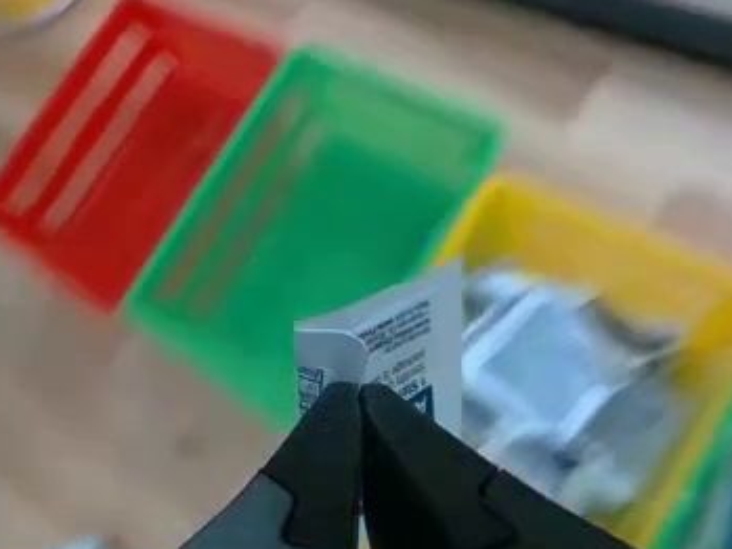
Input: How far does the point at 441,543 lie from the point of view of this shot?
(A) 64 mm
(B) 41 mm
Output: (A)
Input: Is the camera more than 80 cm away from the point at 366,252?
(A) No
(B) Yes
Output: (A)
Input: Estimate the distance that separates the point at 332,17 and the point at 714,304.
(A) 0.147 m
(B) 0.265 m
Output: (B)
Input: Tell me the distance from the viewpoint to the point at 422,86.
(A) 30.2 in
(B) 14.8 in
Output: (B)
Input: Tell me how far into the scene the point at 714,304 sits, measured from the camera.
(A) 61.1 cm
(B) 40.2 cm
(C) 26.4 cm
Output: (C)
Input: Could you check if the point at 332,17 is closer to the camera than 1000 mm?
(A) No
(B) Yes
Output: (B)
